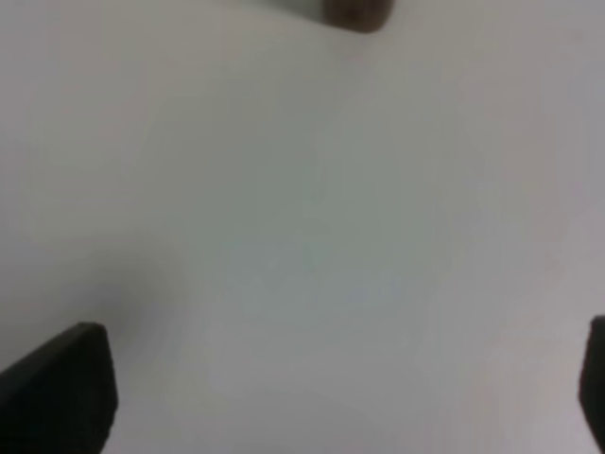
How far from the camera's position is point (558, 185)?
0.276m

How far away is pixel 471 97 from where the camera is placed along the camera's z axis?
29.0 cm

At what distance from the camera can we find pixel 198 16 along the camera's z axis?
29.8 centimetres

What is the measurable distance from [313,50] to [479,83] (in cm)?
8.6

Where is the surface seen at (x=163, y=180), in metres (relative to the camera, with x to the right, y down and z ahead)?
(-0.064, -0.020, 0.269)

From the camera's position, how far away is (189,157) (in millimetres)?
273

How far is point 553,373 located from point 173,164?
0.193 m

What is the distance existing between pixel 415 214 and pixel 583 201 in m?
0.080

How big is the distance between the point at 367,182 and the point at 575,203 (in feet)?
0.323

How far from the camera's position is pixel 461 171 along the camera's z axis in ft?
0.909

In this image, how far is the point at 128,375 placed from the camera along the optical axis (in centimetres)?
24.1

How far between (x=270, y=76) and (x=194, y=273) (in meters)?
0.107

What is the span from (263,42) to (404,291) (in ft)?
0.475

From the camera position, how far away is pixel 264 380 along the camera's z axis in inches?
9.53

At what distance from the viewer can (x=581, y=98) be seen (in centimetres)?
29.2

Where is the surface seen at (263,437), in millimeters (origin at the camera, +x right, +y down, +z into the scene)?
(-15, 87, 235)

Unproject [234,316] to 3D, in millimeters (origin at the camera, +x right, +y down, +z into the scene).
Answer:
(-29, 40, 250)

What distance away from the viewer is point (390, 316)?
253 millimetres
